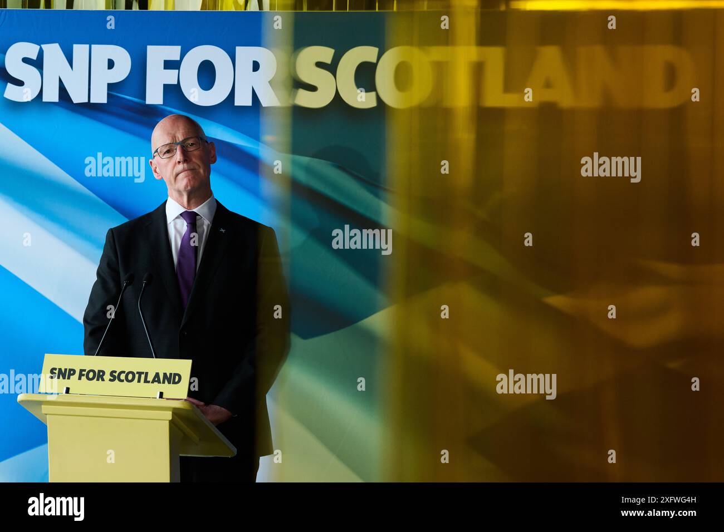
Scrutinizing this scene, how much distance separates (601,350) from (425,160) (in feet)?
3.85

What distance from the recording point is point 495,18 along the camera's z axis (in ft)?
9.99

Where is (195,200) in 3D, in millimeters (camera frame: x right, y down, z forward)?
(-753, -295, 3037)

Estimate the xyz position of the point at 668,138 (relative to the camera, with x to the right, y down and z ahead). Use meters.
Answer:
(1.39, -0.58, 3.06)

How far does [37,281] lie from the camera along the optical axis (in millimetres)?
3014

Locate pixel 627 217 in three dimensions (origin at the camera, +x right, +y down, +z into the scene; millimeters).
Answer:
(1215, -223, 3074)

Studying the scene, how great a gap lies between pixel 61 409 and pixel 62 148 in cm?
130

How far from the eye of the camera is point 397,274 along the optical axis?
9.96 feet

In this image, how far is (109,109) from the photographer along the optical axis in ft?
9.93

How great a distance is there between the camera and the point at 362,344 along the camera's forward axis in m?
3.03

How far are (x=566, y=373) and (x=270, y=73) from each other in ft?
6.26

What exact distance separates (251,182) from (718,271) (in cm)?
215

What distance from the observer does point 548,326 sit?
3.05 metres

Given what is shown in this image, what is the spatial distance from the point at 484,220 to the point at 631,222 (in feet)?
2.21

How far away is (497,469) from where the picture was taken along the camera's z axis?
305 cm

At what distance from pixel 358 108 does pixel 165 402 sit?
5.17ft

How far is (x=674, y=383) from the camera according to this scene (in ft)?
10.0

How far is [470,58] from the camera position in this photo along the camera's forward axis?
304 cm
